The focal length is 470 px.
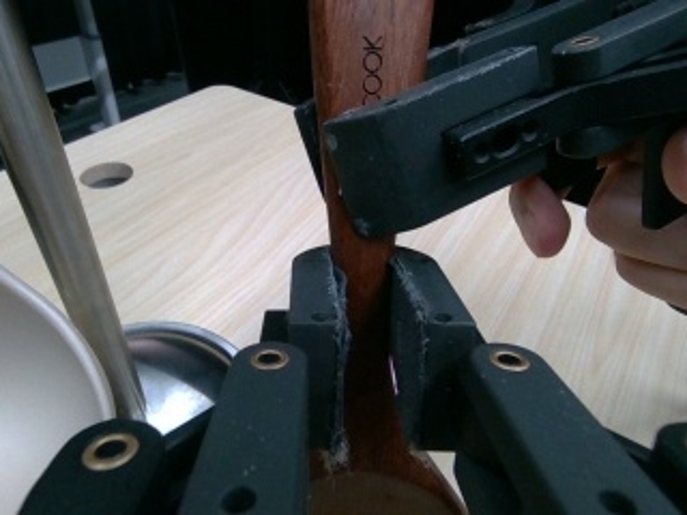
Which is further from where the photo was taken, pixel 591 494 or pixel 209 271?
pixel 209 271

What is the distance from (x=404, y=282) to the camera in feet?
0.279

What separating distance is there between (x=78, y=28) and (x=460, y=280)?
1750mm

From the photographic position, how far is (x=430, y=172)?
0.234 feet

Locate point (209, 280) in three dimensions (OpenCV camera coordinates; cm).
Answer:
(-10.3, 1.7, 35.2)

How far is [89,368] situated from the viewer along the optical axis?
125 mm

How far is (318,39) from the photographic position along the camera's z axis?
0.078 m

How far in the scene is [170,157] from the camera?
48.2cm

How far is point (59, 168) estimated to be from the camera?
14.7 centimetres

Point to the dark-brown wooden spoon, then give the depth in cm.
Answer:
(366, 292), 9.2 cm

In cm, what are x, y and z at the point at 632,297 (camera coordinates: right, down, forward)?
(22.8, 3.1, 37.9)

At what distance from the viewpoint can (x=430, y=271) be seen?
89 millimetres

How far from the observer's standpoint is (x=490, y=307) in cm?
35.6

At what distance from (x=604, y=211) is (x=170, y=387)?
241mm

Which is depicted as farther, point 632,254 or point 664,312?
point 664,312

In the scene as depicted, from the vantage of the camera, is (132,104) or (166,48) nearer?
(132,104)

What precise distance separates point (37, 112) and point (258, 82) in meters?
1.602

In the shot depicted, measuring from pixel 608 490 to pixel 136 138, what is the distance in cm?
54.9
